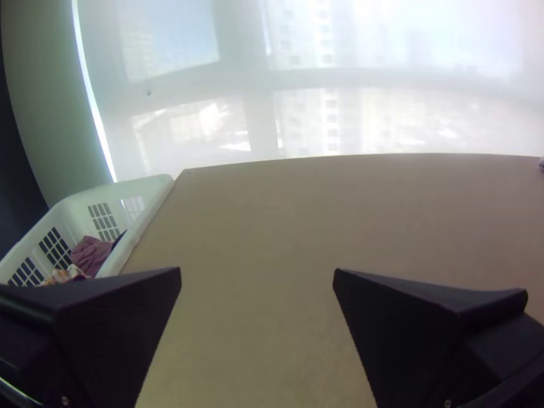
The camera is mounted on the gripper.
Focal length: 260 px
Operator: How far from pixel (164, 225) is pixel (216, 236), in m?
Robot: approx. 0.104 metres
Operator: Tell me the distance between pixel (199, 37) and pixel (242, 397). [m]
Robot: approx. 0.789 metres
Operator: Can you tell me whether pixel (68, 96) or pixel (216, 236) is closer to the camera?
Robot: pixel (216, 236)
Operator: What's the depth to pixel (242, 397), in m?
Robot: approx. 0.164 metres
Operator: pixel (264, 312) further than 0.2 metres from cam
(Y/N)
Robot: Y
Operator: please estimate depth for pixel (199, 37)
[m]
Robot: approx. 0.609 metres
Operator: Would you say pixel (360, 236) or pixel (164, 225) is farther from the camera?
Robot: pixel (164, 225)
